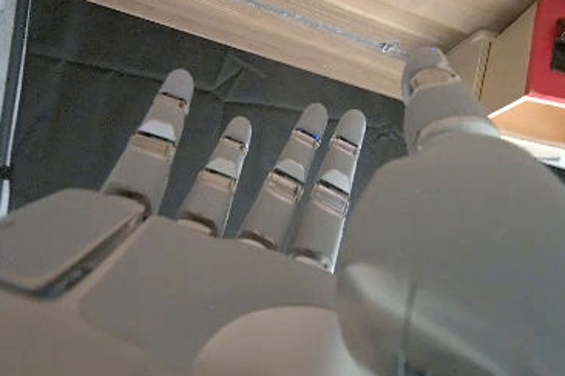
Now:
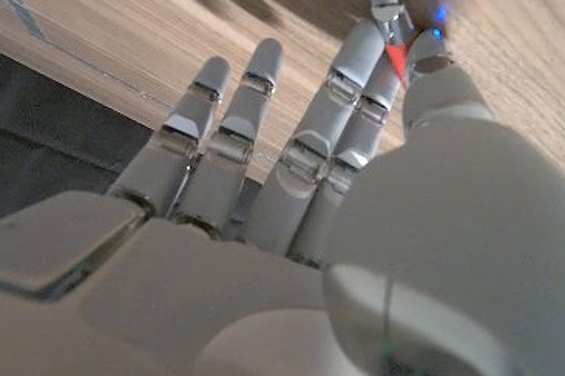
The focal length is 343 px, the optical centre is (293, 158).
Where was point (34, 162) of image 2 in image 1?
[107, 85]
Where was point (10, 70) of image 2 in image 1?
[64, 7]
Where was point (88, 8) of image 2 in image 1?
out of view
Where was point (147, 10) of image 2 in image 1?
out of view
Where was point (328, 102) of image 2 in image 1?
moved
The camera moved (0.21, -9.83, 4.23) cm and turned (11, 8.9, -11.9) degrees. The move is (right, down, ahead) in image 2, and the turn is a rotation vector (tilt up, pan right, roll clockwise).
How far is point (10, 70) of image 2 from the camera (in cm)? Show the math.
Match in image 1: (64, 7)
Lens distortion: small, but non-square pixels can throw off triangulation
Depth by eye ≈ 59.2 cm
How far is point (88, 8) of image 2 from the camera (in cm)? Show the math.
Match in image 1: out of view, so can't triangulate
Depth by eye ≈ 23.9 cm
